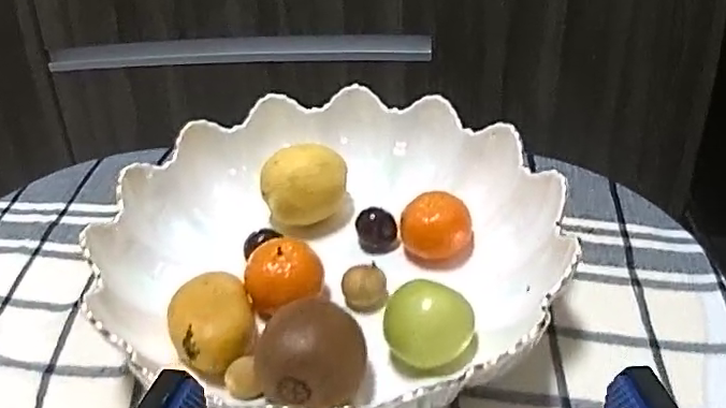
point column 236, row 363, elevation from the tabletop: 28 millimeters.
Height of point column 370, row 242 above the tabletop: 18 millimeters.
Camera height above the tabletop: 291 millimeters.
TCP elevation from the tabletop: 186 millimeters.
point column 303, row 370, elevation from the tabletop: 49 millimeters.
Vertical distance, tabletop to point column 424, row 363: 24 millimeters.
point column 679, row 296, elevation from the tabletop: 0 millimeters.
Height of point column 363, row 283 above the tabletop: 27 millimeters.
